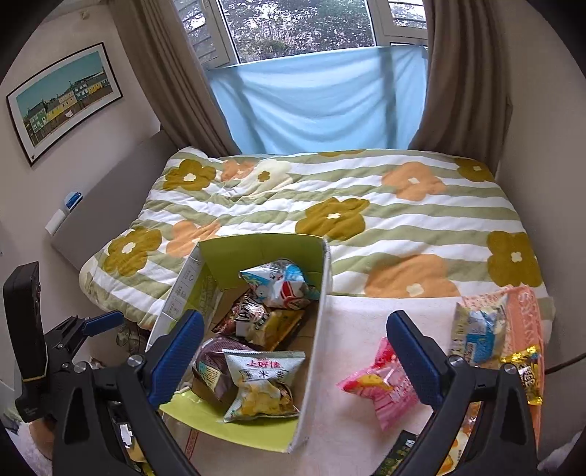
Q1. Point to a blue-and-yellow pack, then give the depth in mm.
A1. (x=476, y=330), 237mm

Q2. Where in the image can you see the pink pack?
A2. (x=377, y=388)

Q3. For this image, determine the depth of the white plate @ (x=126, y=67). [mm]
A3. The camera can't see the white plate from here.

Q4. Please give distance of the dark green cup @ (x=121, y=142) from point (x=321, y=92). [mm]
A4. I can't answer that: there isn't a dark green cup in the photo.

